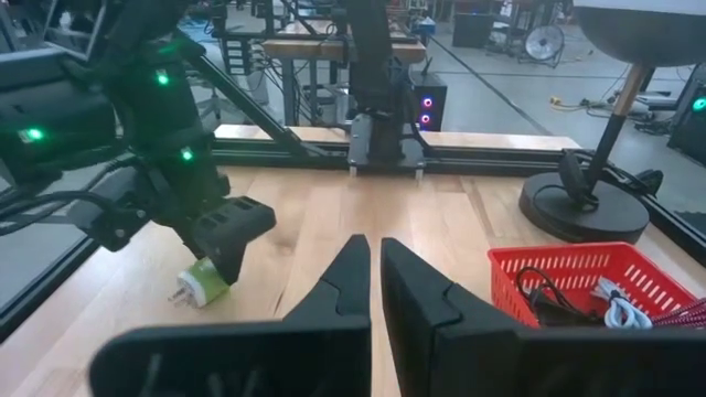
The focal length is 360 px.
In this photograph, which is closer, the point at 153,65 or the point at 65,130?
the point at 65,130

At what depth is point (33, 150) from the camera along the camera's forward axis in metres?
0.21

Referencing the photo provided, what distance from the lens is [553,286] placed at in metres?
0.33

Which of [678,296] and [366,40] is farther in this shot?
[366,40]

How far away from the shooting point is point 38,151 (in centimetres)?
21.0

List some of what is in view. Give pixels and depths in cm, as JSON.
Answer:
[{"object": "charger", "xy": [200, 287], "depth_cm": 33.2}]

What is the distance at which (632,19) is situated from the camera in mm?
337

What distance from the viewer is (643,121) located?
10.765ft

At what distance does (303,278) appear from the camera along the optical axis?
38.3 cm

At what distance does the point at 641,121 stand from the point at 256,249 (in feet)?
13.39

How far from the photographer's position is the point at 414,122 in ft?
1.87

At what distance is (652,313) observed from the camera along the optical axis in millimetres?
322

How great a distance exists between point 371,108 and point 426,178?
14.4 centimetres

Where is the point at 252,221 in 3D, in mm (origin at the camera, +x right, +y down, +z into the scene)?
(-76, 18, 272)

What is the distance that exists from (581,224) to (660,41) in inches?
8.12

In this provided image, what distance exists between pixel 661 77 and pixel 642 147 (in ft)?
4.66

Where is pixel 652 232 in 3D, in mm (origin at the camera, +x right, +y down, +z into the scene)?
(398, 47, 470)

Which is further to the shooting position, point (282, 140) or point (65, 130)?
point (282, 140)
